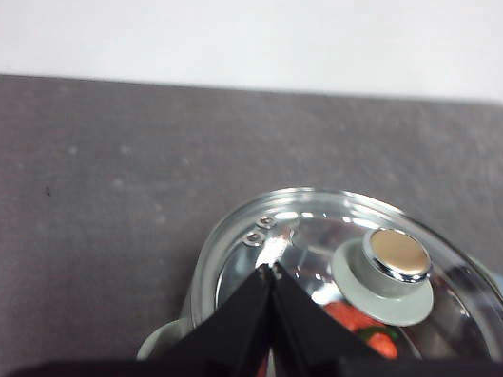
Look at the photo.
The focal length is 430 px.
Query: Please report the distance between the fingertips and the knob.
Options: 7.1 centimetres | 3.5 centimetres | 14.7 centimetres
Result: 14.7 centimetres
